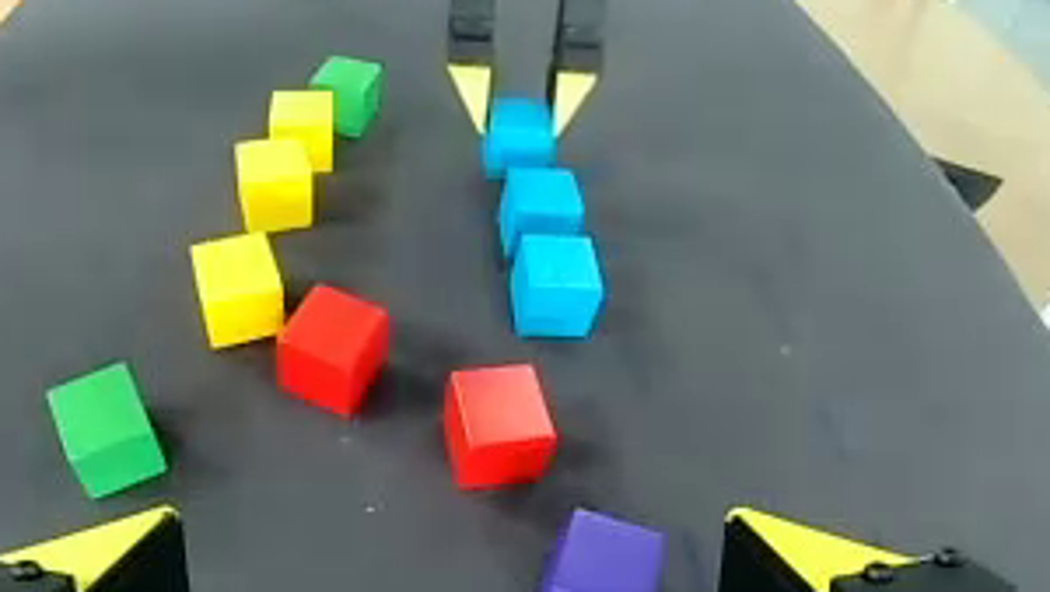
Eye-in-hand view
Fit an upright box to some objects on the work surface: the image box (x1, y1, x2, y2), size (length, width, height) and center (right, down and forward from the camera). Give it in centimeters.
1. green cube: [46, 361, 168, 497], [3.2, 3.1, 3.1], [-13.7, 5.0, 21.6] cm
2. red cube: [444, 364, 560, 490], [3.2, 3.0, 3.1], [-1.1, 4.7, 25.1] cm
3. red cube: [276, 284, 388, 417], [3.3, 3.1, 3.0], [-6.8, 2.3, 26.0] cm

